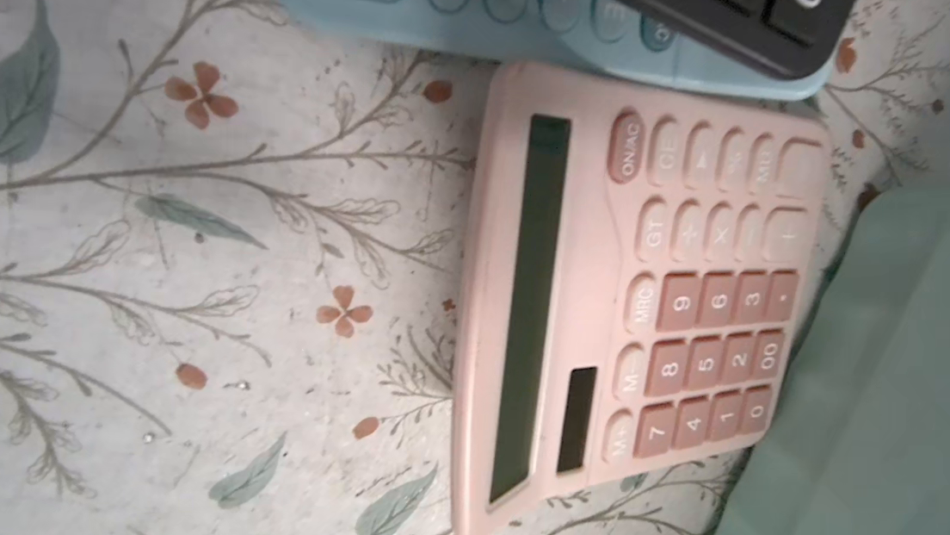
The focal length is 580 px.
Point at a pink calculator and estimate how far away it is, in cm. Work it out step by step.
Position in the image: (650, 201)
Endpoints: (600, 481), (665, 90)
Apparent size = √((665 − 600)² + (481 − 90)²) = 396 px
True size ≈ 11.6 cm
Depth = focal length × true size ÷ apparent size = 580 × 11.6 ÷ 396 = 17.0 cm
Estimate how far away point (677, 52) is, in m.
0.161
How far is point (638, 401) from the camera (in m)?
0.192
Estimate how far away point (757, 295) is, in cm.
20.5
